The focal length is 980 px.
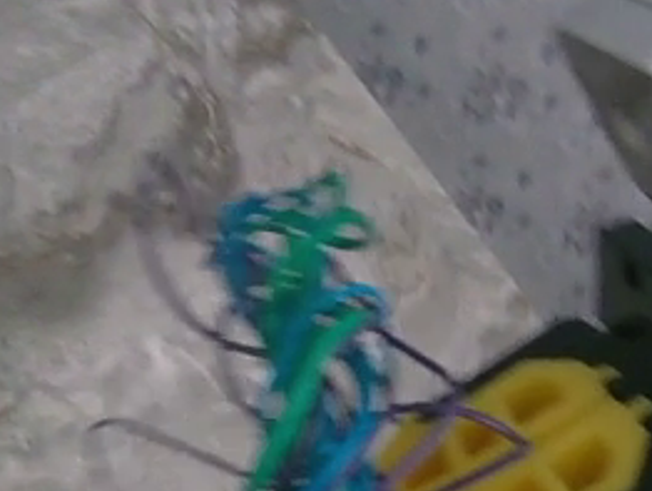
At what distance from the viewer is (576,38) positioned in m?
0.162

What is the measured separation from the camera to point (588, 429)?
6.87 inches

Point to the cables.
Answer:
(304, 395)

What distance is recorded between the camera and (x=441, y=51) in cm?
69.8

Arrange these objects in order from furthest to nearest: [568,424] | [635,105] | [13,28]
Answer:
[13,28], [568,424], [635,105]

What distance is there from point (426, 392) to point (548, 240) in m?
0.217

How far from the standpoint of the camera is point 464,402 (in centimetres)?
19.3

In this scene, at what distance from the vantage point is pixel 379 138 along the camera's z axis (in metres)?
0.634

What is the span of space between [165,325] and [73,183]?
7.8 cm

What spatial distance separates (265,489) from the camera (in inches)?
6.71

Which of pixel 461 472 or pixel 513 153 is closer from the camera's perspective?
pixel 461 472

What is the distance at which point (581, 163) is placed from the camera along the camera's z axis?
68.3cm

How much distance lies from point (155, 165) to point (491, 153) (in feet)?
0.972

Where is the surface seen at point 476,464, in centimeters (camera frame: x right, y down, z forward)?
(2.8, 4.1, 18.2)

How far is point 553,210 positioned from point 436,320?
0.546 feet

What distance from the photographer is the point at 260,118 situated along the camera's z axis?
1.850ft

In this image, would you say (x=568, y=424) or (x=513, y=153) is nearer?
(x=568, y=424)

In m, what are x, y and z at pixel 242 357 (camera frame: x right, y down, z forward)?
(-0.040, 0.054, 0.464)
